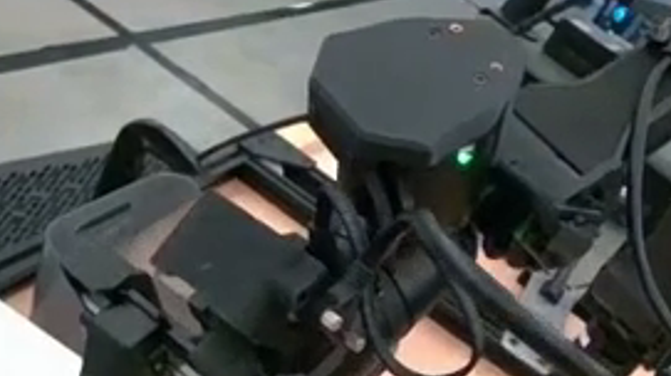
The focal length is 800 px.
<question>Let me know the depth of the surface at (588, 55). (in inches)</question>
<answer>41.8 in</answer>
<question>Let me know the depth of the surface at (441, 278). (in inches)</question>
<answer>12.5 in</answer>
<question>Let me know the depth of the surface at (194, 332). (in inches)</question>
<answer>12.0 in</answer>
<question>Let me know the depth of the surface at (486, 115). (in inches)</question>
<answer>10.6 in</answer>
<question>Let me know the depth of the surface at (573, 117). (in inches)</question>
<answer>14.2 in</answer>
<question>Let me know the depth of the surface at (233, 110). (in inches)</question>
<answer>109.4 in</answer>
